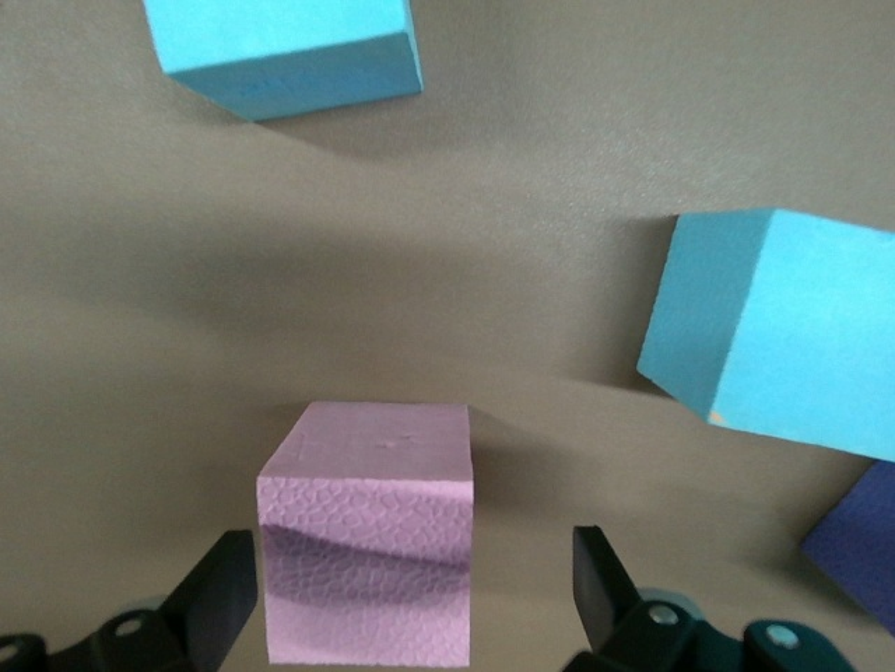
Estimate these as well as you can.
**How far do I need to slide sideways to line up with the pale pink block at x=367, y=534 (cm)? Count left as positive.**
+1.1

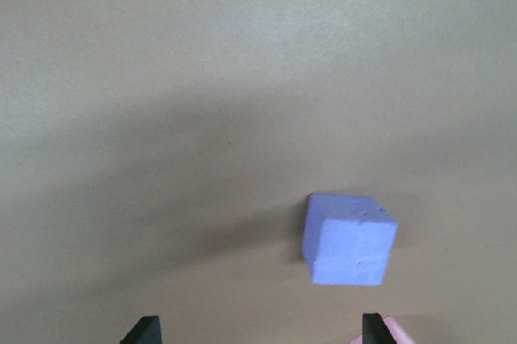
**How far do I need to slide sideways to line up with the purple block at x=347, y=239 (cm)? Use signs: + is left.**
-6.1

